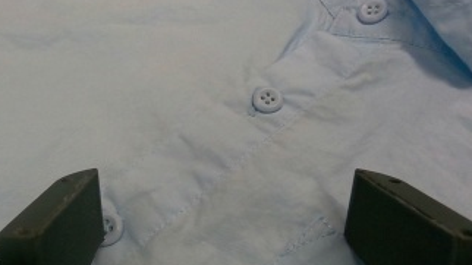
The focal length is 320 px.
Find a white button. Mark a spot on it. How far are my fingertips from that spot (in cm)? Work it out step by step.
Where the fingertips would meet: at (221, 188), depth ≈ 11.2 cm
White button: at (267, 97), depth ≈ 12.0 cm
Ahead = object depth − fingertip depth = 12.0 − 11.2 = 0.8 cm
Right of the fingertips ≈ 1.8 cm
Down from the fingertips ≈ -3.4 cm
Total distance = √(ahead² + right² + down²) = √(0.8² + 1.8² + (-3.4)²) = 3.9 cm
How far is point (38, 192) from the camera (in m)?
0.110
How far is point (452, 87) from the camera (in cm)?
12.7
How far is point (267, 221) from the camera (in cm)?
10.5
